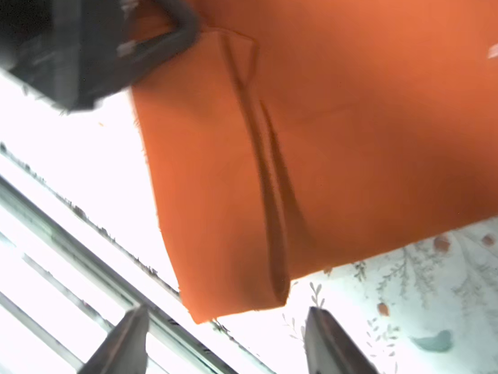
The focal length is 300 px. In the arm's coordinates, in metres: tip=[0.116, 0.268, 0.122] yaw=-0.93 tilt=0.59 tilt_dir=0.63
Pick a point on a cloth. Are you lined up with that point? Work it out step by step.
Cloth: pixel (341, 132)
Going straight down, the gripper lands at: (233, 270)
Gap right in the image ≈ 0.075 m
Gap up in the image ≈ 0.080 m
Image right, in the arm's axes = (cos(yaw), sin(yaw)) = (cos(-0.93), sin(-0.93)) = (0.598, -0.802)
Image up, in the arm's axes = (-sin(yaw), cos(yaw)) = (0.802, 0.598)
Move = gap right × image right + gap up × image up = 0.075 × (0.598, -0.802) + 0.080 × (0.802, 0.598) = (0.109, -0.012) m
Goal = tip + move = (0.116, 0.268) + (0.109, -0.012) = (0.225, 0.256) m
Distance to move = √(0.109² + (-0.012)²) = 0.110 m
Lined up (within 0.02 m)? 0.110 ≥ 0.02, so no
